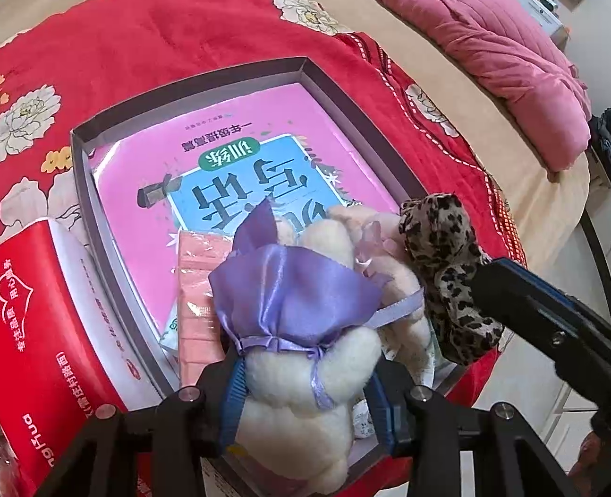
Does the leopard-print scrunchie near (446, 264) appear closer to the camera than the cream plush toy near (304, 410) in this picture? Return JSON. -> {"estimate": false}
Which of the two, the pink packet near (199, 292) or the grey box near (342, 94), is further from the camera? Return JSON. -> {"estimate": "grey box"}
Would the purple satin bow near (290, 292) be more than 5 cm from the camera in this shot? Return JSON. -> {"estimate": true}
